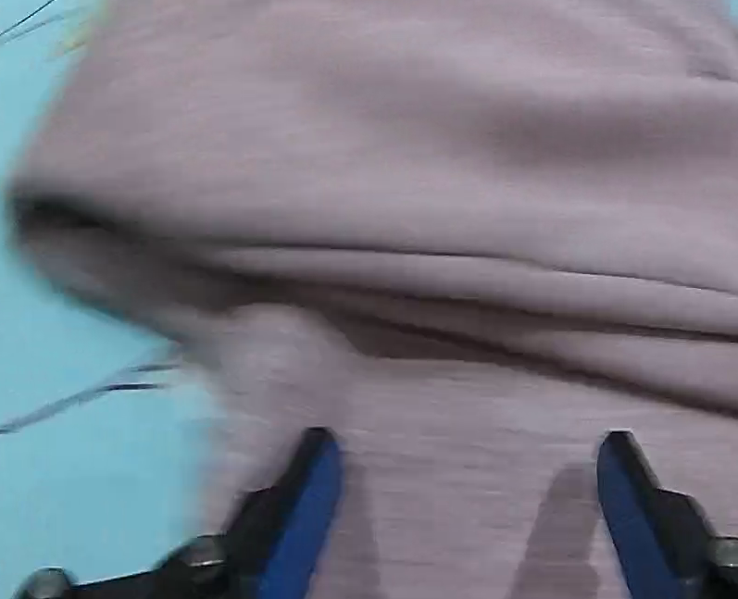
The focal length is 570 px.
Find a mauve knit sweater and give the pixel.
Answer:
(571, 154)

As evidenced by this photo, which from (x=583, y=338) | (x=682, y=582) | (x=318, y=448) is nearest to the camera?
(x=682, y=582)

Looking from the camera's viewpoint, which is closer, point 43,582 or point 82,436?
point 43,582

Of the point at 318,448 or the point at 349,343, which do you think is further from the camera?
the point at 349,343

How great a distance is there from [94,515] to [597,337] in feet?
0.472

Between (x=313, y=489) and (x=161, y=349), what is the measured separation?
83 mm

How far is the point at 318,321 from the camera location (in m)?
0.149

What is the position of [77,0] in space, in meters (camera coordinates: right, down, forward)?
(-0.169, -0.160, 0.258)

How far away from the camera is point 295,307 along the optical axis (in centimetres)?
15.0

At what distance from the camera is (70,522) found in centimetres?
13.6

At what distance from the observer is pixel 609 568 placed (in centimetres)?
12.2

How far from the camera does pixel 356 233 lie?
0.136 m

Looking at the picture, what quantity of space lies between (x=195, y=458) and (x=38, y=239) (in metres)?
0.085

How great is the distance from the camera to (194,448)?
15.2 centimetres

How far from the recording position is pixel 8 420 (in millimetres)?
149

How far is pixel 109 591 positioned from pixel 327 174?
0.348 feet

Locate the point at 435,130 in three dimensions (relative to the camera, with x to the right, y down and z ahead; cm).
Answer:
(1.7, -4.6, 15.2)

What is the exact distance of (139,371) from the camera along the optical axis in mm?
162
